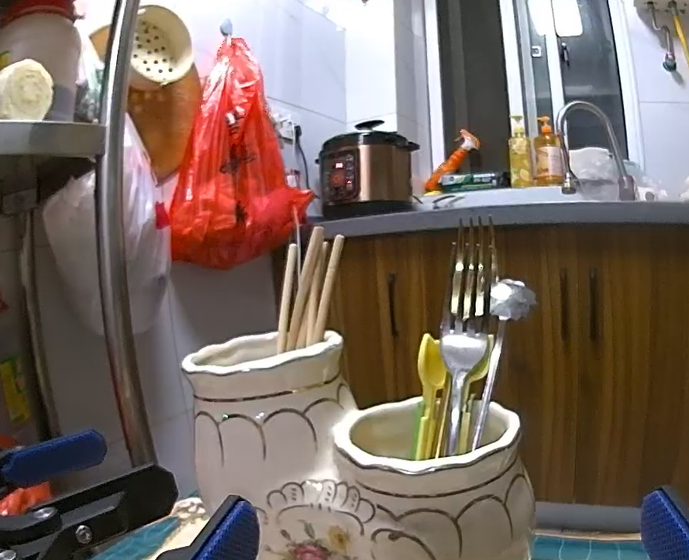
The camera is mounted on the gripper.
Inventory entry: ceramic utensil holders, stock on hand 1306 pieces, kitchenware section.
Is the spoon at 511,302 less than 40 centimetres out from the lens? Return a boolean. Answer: True
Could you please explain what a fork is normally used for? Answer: A fork is normally used for picking up food and eating it.
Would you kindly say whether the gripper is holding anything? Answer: The gripper does not appear to be holding anything.
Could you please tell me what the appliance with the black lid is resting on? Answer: The appliance with the black lid is resting on the grey countertop.
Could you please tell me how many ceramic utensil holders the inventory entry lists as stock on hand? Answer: The inventory entry lists 1306 pieces as stock on hand.
